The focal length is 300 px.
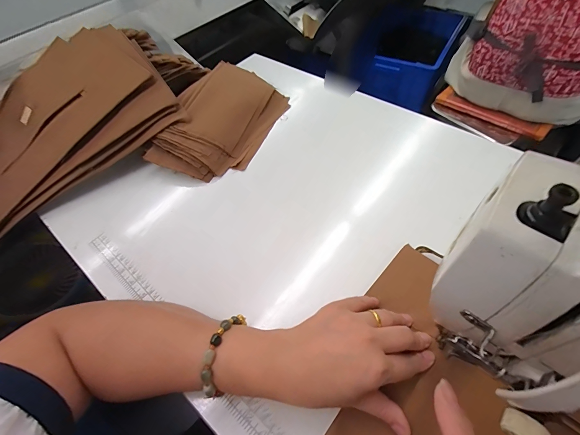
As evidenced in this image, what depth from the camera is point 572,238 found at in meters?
0.133

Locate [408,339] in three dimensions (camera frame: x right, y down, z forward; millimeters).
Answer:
(106, 110, 279)

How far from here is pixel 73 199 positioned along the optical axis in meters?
0.447

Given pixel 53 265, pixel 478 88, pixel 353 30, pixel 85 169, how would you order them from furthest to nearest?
pixel 353 30 → pixel 478 88 → pixel 53 265 → pixel 85 169

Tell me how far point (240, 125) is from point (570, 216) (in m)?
0.442

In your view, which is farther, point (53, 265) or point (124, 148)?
point (53, 265)

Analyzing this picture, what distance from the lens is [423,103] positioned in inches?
45.49

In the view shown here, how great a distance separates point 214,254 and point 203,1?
0.789 meters

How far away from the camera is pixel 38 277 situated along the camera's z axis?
65.4cm

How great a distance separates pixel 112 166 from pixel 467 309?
0.485m

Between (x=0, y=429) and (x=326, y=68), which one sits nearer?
(x=0, y=429)

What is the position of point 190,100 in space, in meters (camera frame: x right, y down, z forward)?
(-0.168, -0.197, 0.497)

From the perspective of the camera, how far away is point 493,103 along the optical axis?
0.890 meters

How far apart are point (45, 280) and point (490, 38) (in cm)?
126.5

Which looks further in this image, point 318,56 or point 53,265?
point 318,56

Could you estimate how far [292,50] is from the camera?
1307 mm

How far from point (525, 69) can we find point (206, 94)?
826mm

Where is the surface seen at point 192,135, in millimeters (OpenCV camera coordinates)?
(-154, -129, 463)

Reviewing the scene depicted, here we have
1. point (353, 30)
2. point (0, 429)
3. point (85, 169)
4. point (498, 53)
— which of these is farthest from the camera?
point (353, 30)

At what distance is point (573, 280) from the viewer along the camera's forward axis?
0.129m

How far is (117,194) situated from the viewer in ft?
1.511

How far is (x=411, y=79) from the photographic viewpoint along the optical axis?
1139 millimetres

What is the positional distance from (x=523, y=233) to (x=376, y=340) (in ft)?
0.525
